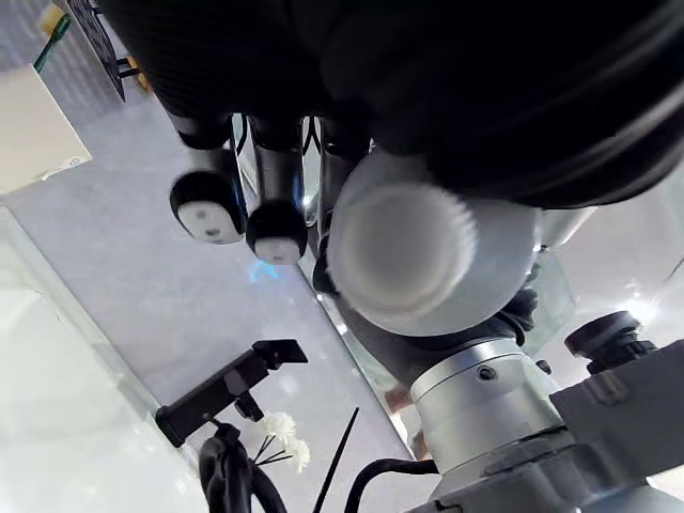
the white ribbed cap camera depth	8.4 cm
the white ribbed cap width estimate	4.4 cm
